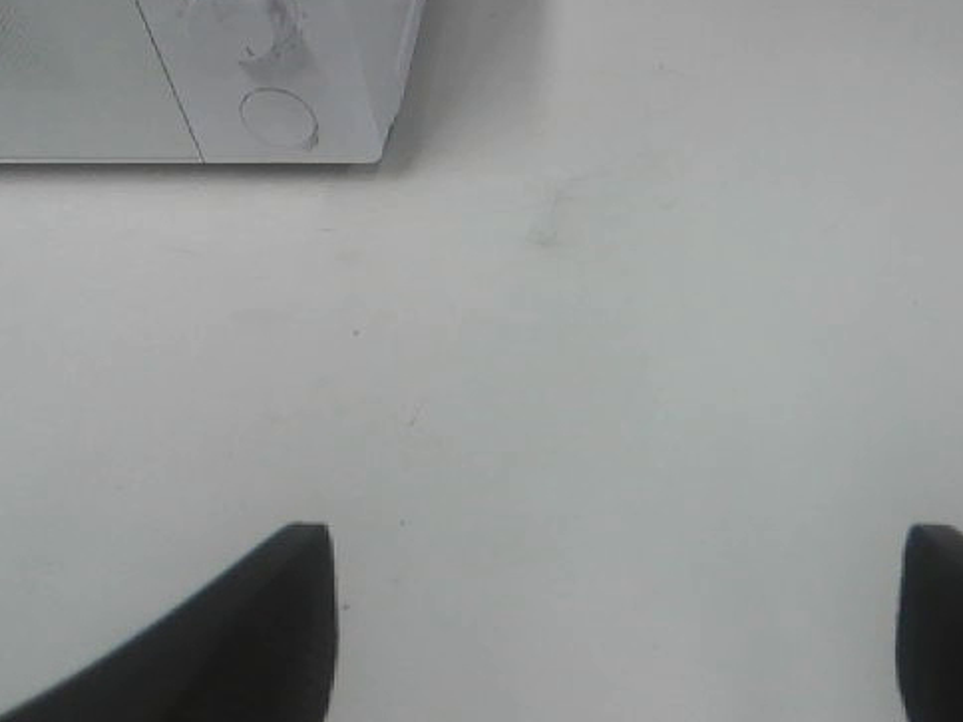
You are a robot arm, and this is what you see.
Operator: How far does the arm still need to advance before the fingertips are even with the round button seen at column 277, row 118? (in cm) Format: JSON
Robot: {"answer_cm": 40.4}
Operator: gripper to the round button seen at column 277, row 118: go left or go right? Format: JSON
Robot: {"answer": "left"}
